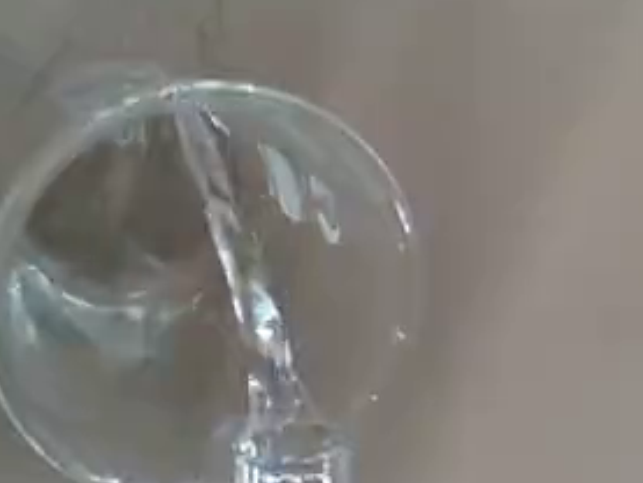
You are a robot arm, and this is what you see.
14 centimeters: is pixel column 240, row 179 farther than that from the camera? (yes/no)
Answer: Yes
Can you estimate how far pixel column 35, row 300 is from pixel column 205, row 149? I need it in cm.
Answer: About 5.9 centimeters
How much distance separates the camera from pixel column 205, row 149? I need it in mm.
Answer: About 241 millimeters
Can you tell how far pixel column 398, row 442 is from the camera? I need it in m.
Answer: About 0.289 meters
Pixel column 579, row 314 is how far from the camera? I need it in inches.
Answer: About 11.9 inches
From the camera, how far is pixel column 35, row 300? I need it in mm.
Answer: About 235 millimeters
